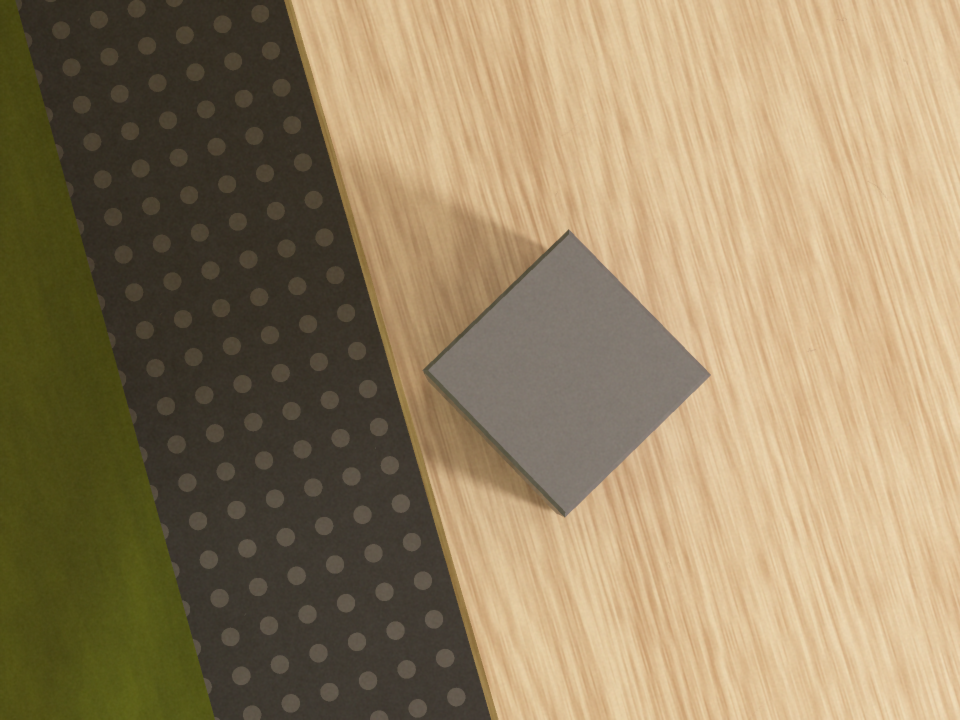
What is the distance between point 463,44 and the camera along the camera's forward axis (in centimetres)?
49.1

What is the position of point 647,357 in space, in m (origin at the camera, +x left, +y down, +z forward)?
(-0.042, -0.001, 0.434)

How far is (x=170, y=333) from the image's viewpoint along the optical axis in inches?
47.50

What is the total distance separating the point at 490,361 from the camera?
434 millimetres

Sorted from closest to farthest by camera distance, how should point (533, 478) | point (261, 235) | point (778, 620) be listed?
point (533, 478)
point (778, 620)
point (261, 235)

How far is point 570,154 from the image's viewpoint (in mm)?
489

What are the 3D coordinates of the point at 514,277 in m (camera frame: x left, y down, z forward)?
(-0.010, -0.023, 0.487)

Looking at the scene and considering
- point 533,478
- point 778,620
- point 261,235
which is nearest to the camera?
point 533,478

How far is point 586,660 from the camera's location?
1.574 feet

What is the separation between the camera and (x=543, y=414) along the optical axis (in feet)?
1.422

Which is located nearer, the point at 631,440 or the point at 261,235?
the point at 631,440

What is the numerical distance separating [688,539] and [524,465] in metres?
0.072

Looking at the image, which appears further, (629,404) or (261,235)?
(261,235)

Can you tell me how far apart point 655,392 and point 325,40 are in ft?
0.470

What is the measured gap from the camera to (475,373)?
434 mm

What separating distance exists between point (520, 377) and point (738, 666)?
111 mm

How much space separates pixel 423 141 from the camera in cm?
48.9

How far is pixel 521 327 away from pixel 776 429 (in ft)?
0.300

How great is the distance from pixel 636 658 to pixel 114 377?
0.765 metres

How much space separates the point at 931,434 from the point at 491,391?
5.24 inches

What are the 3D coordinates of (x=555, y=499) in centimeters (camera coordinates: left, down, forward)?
(-1.9, 3.5, 43.2)

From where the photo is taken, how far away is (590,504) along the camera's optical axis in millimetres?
483
